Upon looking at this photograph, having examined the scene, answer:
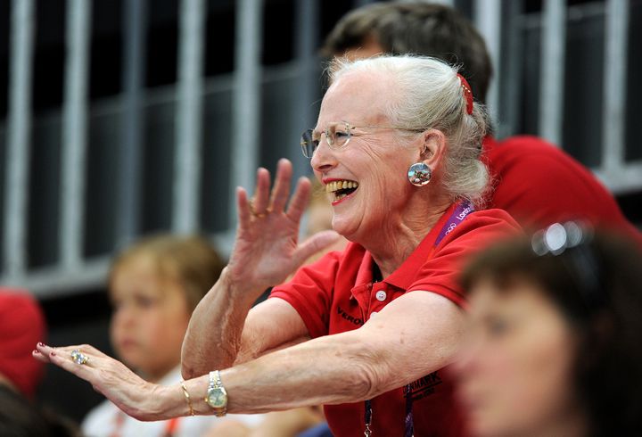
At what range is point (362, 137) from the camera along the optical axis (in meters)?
5.60

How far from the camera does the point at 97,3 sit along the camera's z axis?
1312 centimetres

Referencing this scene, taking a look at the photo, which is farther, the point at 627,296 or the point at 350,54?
the point at 350,54

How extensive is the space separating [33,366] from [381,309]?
13.3ft

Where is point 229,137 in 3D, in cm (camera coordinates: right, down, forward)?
(-43, -38, 1244)

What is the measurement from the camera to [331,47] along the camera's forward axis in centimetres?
779

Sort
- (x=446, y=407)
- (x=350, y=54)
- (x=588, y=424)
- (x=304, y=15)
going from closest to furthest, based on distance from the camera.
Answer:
1. (x=588, y=424)
2. (x=446, y=407)
3. (x=350, y=54)
4. (x=304, y=15)

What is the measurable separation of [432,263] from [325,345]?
0.48 meters

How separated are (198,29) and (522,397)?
9108mm

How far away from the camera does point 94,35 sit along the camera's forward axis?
1318cm

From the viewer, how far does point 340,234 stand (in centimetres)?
548

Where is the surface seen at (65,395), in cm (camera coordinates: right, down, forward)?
(-118, 82, 1225)

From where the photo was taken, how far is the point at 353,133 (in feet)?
18.4

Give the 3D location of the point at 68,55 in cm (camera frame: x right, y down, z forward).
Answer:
(-125, -80, 1305)

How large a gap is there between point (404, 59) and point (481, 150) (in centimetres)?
27

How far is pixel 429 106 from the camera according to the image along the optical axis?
563cm

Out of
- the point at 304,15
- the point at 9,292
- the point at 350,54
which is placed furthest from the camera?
the point at 304,15

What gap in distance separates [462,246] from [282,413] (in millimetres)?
2505

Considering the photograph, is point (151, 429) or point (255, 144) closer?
point (151, 429)

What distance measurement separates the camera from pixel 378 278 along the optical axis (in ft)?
18.9

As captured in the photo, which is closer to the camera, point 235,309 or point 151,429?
point 235,309

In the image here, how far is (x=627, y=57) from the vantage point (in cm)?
1023

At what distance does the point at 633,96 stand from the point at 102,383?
5594 mm
